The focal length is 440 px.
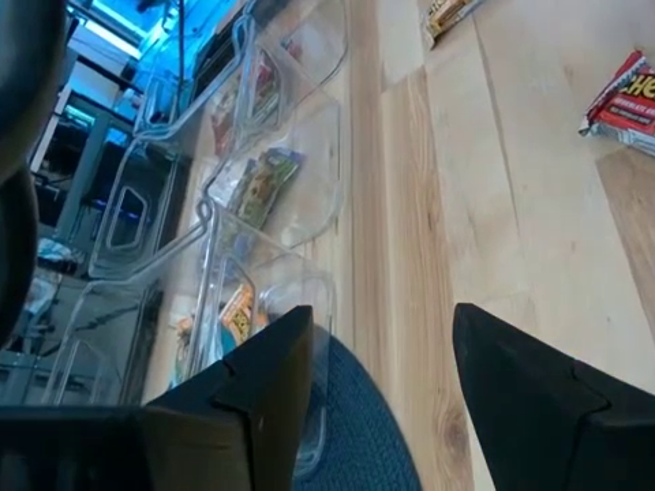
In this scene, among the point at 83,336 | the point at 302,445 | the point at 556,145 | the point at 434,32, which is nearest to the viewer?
the point at 556,145

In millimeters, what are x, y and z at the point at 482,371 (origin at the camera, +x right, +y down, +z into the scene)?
(31, 25, 86)

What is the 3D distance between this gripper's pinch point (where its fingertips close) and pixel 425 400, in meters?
0.145

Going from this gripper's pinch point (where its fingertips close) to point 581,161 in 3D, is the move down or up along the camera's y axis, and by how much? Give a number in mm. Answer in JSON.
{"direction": "up", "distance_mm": 63}

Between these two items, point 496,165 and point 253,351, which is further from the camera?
point 496,165

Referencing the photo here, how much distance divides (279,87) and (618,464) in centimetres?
49.6

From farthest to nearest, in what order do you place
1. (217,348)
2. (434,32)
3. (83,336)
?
(83,336)
(217,348)
(434,32)

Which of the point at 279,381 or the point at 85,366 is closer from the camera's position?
the point at 279,381

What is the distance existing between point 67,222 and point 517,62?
3650 mm

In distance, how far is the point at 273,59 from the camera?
0.493 metres

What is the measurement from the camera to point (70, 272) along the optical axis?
349.5 centimetres

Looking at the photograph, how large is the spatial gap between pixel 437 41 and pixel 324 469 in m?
0.313

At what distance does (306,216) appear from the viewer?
0.383m

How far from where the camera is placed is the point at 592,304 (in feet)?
0.622

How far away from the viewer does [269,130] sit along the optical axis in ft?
1.645

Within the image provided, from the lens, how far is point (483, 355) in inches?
3.34

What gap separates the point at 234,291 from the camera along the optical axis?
1.387 feet

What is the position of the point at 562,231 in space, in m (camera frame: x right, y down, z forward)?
(0.116, -0.007, 0.211)

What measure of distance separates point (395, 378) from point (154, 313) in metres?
0.390

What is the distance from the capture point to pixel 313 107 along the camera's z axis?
0.445 metres

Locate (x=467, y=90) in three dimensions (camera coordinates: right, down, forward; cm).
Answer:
(9.5, -10.5, 29.5)

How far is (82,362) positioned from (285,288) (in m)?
0.223

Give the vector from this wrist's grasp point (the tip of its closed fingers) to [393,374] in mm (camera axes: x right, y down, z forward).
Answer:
(24, 55, 146)

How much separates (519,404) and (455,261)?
0.611 ft

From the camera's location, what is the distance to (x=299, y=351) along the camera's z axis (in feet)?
0.280

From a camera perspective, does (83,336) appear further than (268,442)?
Yes

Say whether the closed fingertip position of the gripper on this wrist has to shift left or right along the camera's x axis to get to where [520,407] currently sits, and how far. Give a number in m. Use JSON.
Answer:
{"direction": "right", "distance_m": 0.017}
